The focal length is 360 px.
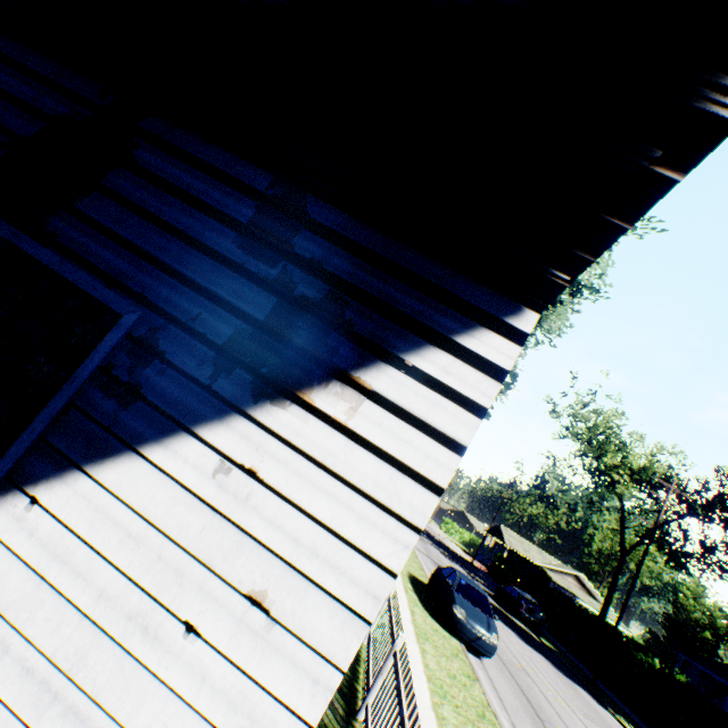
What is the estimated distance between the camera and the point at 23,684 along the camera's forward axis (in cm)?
167

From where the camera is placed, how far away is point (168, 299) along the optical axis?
7.16ft

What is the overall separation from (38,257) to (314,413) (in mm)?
2019

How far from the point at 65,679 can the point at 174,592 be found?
58 centimetres

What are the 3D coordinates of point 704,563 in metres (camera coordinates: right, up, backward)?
(25.50, -14.94, -27.25)

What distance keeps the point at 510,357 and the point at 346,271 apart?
3.53ft

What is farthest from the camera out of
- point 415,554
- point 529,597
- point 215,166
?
point 529,597

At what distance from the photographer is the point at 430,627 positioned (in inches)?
449

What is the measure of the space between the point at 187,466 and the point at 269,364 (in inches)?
26.8

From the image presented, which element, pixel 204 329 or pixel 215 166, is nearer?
pixel 204 329

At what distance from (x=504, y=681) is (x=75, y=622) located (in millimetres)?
14010

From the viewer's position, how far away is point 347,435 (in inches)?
76.2

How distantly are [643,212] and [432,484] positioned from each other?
1.44 m

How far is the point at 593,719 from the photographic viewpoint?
13.5 metres

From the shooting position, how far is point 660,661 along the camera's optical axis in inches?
1569

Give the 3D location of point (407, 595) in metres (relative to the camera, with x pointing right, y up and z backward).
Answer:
(1.59, -8.42, -13.23)

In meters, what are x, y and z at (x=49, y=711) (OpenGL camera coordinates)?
(-1.41, -1.56, -1.64)

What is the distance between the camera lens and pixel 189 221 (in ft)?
7.64

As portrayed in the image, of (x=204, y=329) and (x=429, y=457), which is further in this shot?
(x=204, y=329)

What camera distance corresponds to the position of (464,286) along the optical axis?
215 centimetres

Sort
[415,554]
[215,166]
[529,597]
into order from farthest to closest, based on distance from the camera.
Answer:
1. [529,597]
2. [415,554]
3. [215,166]

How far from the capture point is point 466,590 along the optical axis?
44.4 ft

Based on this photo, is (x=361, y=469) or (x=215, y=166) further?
(x=215, y=166)
